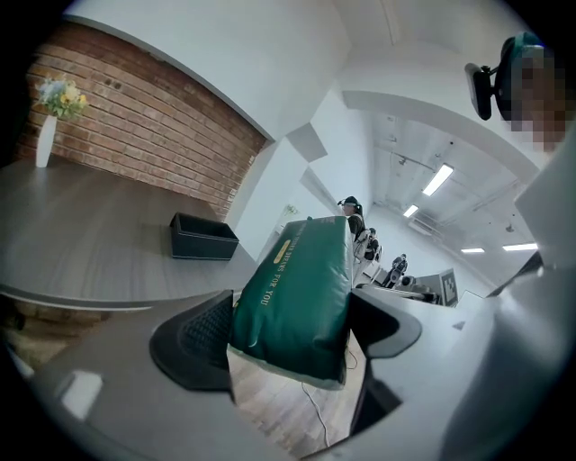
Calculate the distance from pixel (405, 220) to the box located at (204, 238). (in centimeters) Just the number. 619.0
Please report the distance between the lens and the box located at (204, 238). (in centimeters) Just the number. 35.5
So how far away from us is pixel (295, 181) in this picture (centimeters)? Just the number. 121.9
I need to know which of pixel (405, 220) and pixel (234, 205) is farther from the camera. pixel (405, 220)
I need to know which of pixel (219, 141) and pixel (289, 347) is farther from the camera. pixel (219, 141)
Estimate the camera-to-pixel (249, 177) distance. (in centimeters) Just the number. 101.0
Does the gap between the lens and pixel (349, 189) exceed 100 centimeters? yes
